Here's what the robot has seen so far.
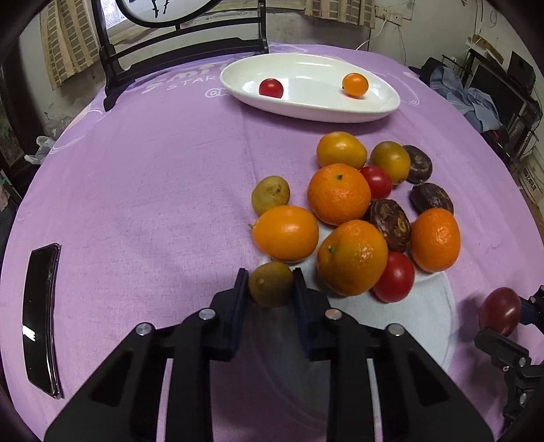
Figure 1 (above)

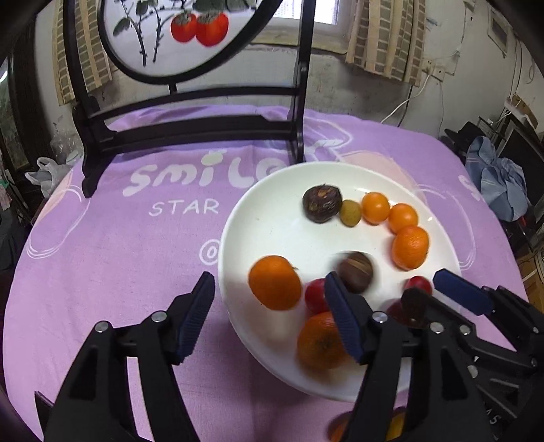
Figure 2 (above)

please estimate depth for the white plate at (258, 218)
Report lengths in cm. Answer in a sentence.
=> The distance from the camera to the white plate at (258, 218) is 20.9 cm.
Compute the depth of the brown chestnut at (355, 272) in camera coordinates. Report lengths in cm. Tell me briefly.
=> The brown chestnut at (355, 272) sits 15.6 cm from the camera.
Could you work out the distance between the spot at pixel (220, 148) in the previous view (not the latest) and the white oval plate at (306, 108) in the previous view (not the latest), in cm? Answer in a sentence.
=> The 3D distance between the spot at pixel (220, 148) in the previous view (not the latest) and the white oval plate at (306, 108) in the previous view (not the latest) comes to 9.0 cm.
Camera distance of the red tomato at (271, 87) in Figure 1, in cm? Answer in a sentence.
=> The red tomato at (271, 87) in Figure 1 has a depth from the camera of 20.7 cm.
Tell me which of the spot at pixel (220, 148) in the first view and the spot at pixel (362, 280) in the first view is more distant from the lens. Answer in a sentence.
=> Of the spot at pixel (220, 148) in the first view and the spot at pixel (362, 280) in the first view, the more remote from the camera is the spot at pixel (220, 148) in the first view.
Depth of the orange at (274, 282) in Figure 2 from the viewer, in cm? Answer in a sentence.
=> The photo places the orange at (274, 282) in Figure 2 at a depth of 15.5 cm.
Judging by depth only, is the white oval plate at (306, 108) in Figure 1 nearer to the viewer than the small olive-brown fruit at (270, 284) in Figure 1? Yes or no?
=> no
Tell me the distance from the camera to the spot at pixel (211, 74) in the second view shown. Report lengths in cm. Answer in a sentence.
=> The distance between the camera and the spot at pixel (211, 74) in the second view shown comes out to 68.5 cm.
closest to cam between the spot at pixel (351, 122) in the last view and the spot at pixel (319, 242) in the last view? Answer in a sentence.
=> When the spot at pixel (351, 122) in the last view and the spot at pixel (319, 242) in the last view are compared by distance to the camera, the closer is the spot at pixel (319, 242) in the last view.
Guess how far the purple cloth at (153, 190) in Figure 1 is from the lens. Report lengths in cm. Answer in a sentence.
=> The photo places the purple cloth at (153, 190) in Figure 1 at a depth of 16.3 cm.
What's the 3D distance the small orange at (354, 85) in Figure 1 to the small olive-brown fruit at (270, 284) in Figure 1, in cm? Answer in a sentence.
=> From the small orange at (354, 85) in Figure 1 to the small olive-brown fruit at (270, 284) in Figure 1 it is 28.3 cm.
